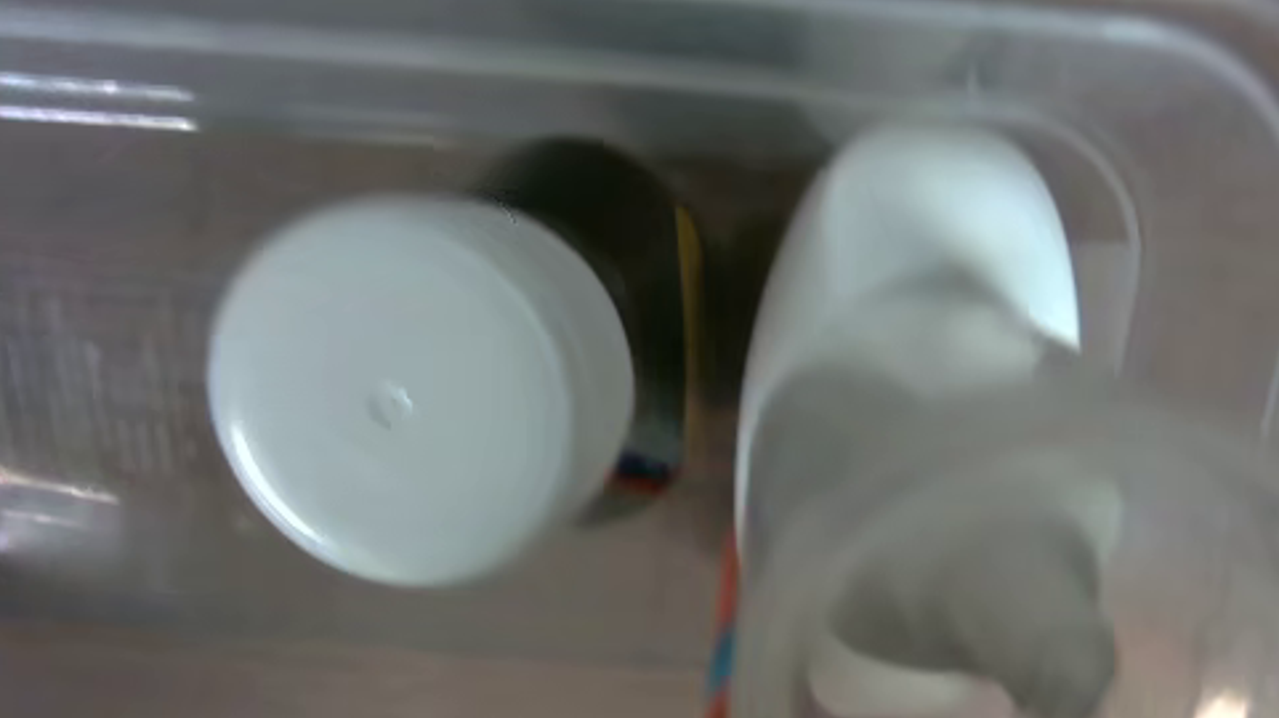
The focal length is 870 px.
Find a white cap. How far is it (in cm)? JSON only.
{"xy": [421, 365], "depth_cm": 6.3}
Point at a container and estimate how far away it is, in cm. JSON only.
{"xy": [203, 700], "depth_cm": 20.3}
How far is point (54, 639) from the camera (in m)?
0.199
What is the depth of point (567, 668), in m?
0.199
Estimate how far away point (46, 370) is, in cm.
18.2
